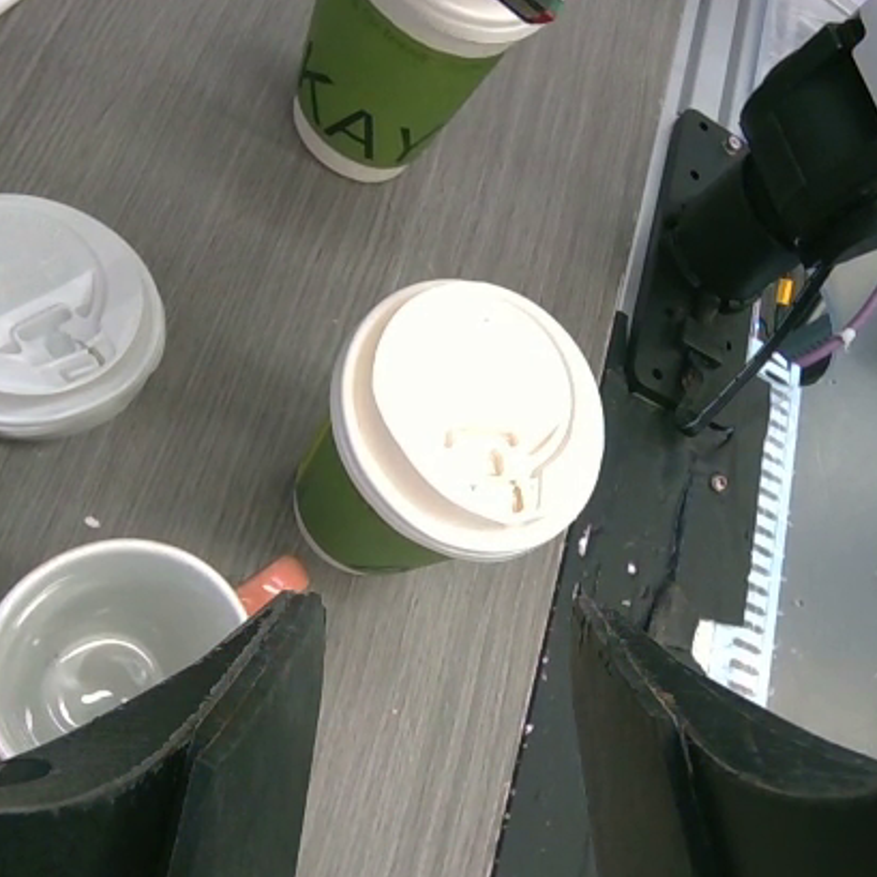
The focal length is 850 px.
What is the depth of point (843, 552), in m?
0.469
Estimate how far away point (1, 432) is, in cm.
28.5
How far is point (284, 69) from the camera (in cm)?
39.3
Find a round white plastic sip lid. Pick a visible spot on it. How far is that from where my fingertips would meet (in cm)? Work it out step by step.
Where the fingertips would meet: pixel (444, 611), depth ~ 14.9 cm
Round white plastic sip lid: pixel (20, 309), depth ~ 28.5 cm
Forward = object depth - fingertip depth = 28.5 - 14.9 = 13.6 cm
Right of the fingertips ~ -14.8 cm
Down from the fingertips ~ -8.6 cm
Straight-line distance = sqrt(forward**2 + right**2 + down**2) = sqrt(13.6**2 + (-14.8)**2 + (-8.6)**2) = 21.9 cm
